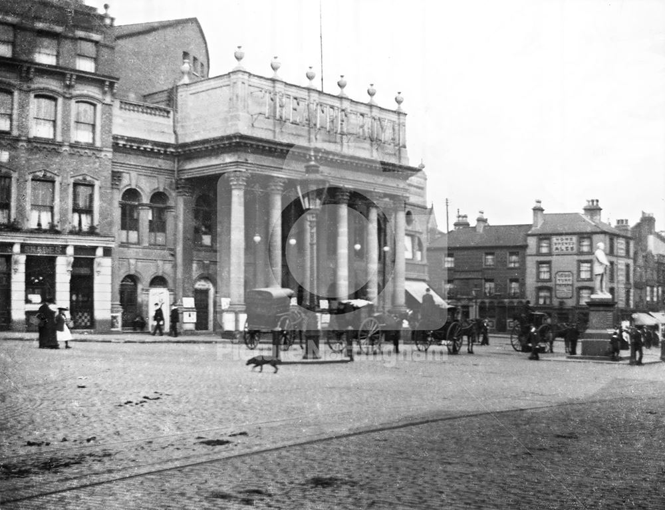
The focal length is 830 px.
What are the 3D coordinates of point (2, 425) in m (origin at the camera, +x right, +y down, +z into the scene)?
(-4.02, 2.07, 10.12)

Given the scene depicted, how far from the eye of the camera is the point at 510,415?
40.3 ft

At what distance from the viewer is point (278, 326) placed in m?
25.9

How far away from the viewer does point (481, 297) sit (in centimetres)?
7638

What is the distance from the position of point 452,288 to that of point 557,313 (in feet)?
33.2

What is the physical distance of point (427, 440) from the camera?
9766 millimetres

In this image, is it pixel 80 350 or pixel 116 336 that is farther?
pixel 116 336

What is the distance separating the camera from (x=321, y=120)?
46000mm

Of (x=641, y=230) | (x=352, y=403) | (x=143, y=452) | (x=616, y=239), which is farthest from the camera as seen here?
(x=616, y=239)

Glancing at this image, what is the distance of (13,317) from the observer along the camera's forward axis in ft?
112

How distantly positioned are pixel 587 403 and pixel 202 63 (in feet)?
132

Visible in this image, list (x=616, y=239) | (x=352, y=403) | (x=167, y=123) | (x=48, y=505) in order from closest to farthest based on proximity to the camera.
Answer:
(x=48, y=505) → (x=352, y=403) → (x=167, y=123) → (x=616, y=239)

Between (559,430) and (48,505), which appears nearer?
(48,505)

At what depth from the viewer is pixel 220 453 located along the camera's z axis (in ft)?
28.6

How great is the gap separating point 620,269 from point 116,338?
5273cm

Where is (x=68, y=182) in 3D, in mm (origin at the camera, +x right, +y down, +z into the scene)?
(-11704, -3210, 36844)

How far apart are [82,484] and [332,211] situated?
41.0 m

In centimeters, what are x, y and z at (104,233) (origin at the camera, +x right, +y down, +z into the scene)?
(-1041, -100, 3794)

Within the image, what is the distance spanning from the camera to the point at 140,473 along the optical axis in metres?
7.70

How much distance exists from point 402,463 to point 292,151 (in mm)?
36012

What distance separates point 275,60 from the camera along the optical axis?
1726 inches

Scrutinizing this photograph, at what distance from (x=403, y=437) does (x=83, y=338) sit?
23835 mm
